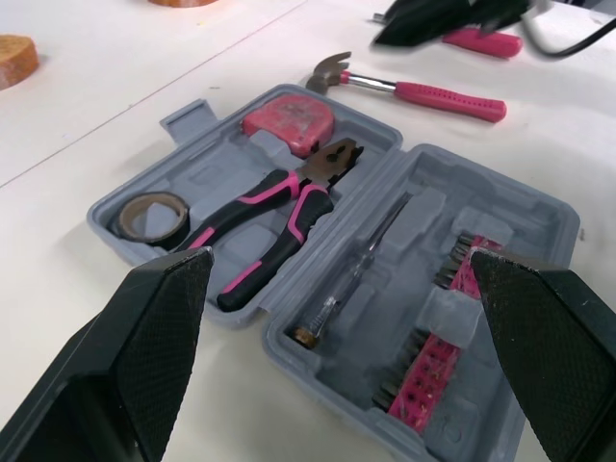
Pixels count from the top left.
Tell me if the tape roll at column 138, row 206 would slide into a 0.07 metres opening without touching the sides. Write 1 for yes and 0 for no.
1

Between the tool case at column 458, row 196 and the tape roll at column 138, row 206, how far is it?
Roughly 0.212 metres.

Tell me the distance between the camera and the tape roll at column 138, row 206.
Close to 0.240 metres.

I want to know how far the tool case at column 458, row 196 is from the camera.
Estimated at 0.262 metres.

